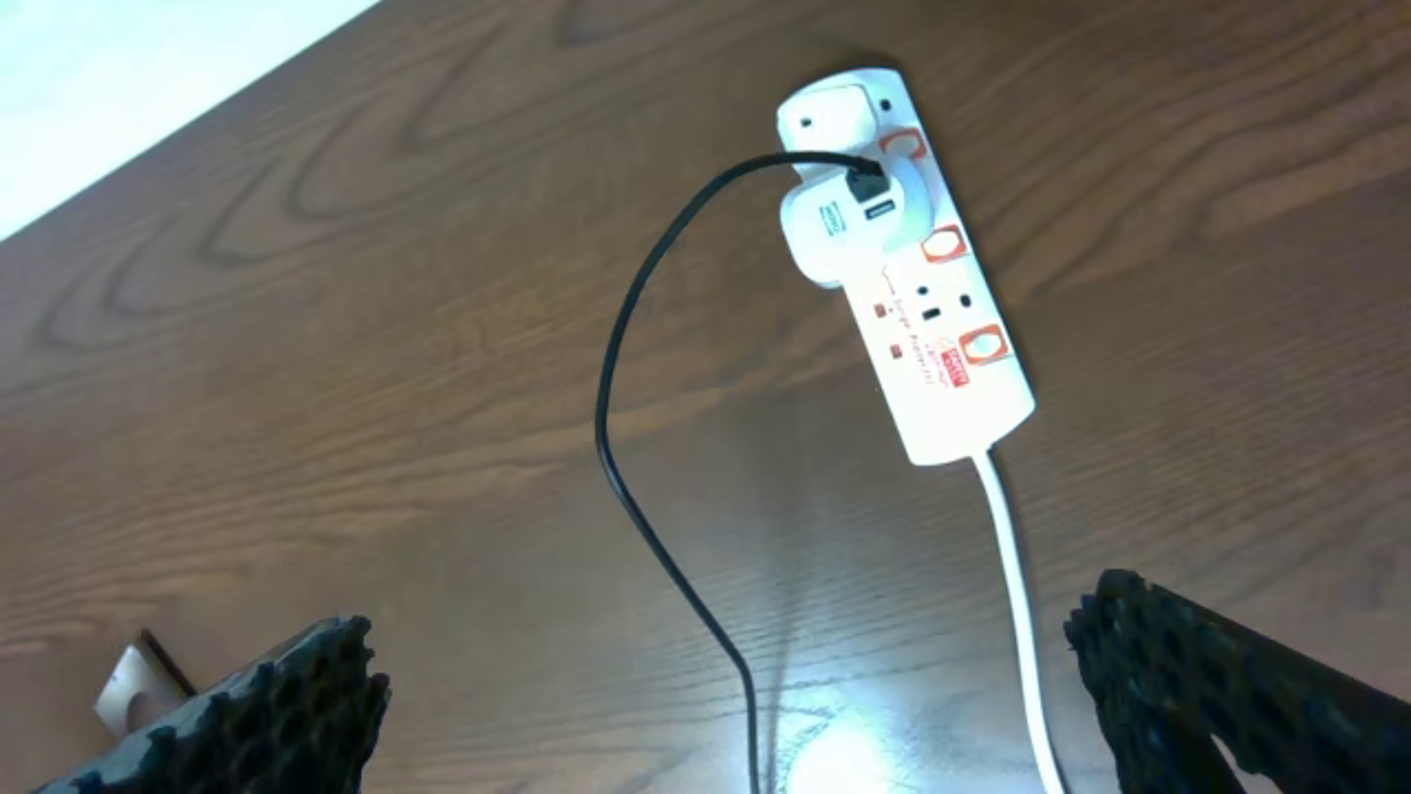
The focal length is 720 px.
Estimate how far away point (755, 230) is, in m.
0.410
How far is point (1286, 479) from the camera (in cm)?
33.0
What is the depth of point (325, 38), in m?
0.512
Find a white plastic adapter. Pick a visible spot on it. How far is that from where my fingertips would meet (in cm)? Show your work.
Where the fingertips would meet: at (697, 656), depth ≈ 9.5 cm
White plastic adapter: at (874, 250), depth ≈ 33.3 cm
Forward = object depth - fingertip depth = 33.3 - 9.5 = 23.8 cm
Right of the fingertips ≈ 8.2 cm
Down from the fingertips ≈ -10.2 cm
Distance = √(forward² + right² + down²) = √(23.8² + 8.2² + (-10.2)²) = 27.2 cm
